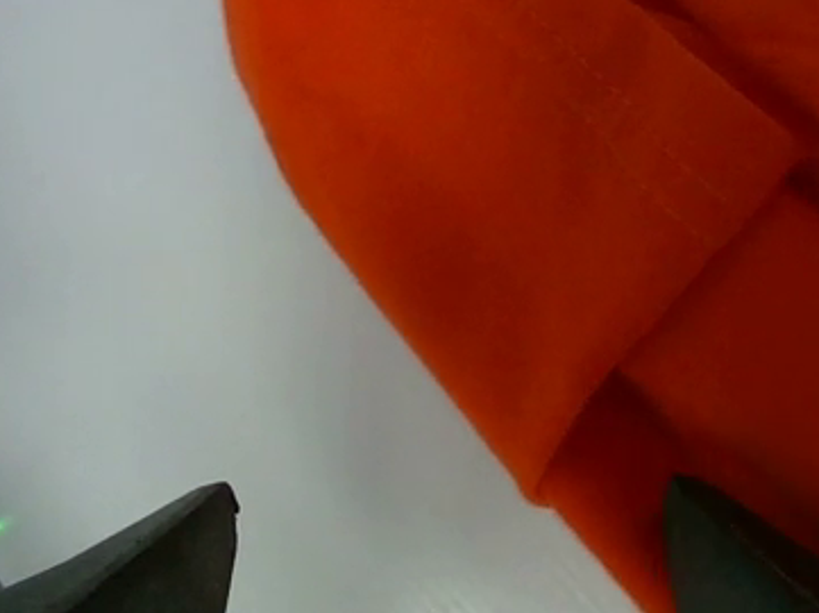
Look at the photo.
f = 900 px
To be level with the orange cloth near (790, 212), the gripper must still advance 2.3 cm.
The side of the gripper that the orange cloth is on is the right.
